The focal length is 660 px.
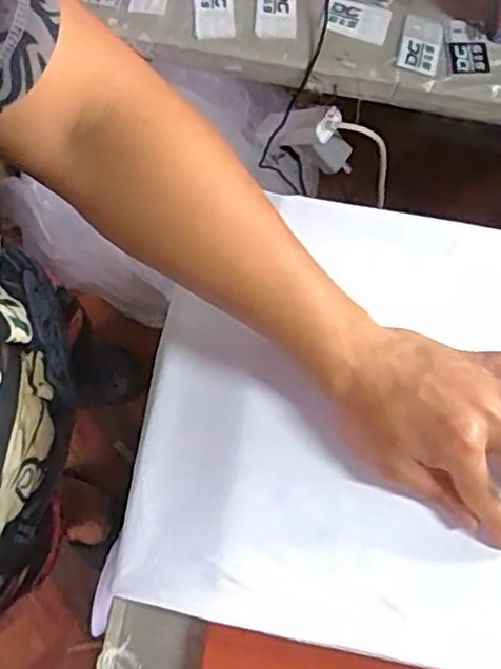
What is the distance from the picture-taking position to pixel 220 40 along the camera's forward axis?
0.64m

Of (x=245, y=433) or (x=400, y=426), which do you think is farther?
(x=245, y=433)

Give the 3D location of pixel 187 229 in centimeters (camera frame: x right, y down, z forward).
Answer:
(-3.5, -5.8, 34.6)

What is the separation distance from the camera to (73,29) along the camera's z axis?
0.28 meters

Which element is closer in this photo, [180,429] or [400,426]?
[400,426]

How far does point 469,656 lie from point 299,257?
0.26 metres

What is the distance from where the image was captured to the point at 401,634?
43.4 cm

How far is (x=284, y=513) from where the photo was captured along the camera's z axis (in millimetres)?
444

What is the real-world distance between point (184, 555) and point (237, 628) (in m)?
0.05

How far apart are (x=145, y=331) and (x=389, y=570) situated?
2.969 ft

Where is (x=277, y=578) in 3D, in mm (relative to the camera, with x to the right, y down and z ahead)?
(14, 145, 435)

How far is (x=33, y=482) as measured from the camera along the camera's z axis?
0.52m

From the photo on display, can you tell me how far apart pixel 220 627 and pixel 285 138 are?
53.5 cm

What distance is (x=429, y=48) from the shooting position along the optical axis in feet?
2.14

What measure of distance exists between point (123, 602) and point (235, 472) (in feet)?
0.35

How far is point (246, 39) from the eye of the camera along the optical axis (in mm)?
648

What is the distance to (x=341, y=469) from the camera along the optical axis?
45.0 centimetres

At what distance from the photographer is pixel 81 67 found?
290 mm

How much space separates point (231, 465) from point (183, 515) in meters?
0.04

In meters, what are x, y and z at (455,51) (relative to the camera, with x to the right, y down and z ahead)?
(0.206, -0.293, 0.662)
